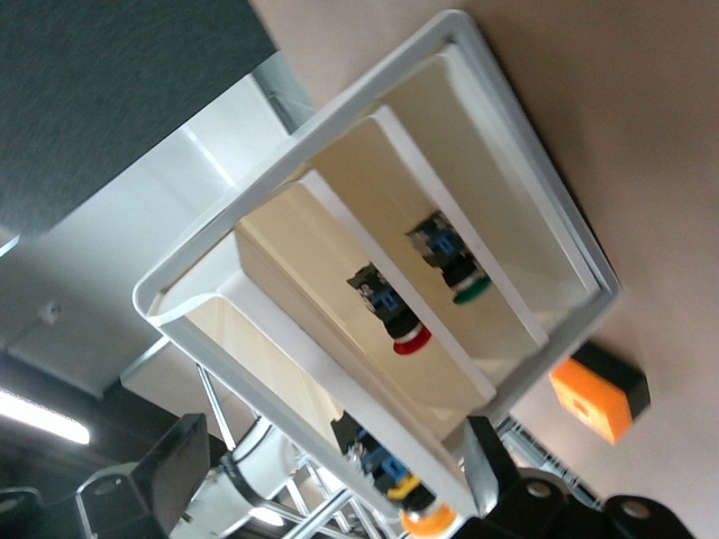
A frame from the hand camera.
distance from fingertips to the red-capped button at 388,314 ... 0.188 m
